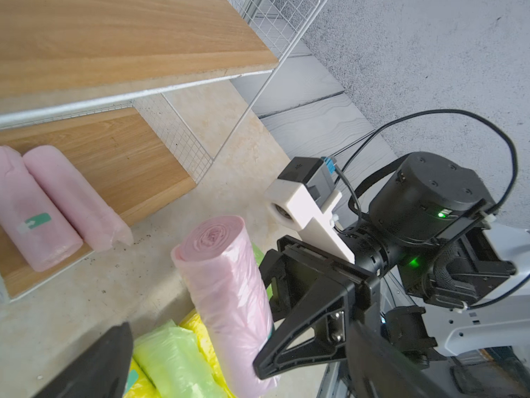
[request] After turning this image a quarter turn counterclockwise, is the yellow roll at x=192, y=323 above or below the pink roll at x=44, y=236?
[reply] above
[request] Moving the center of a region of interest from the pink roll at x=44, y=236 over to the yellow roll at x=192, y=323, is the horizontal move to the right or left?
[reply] right
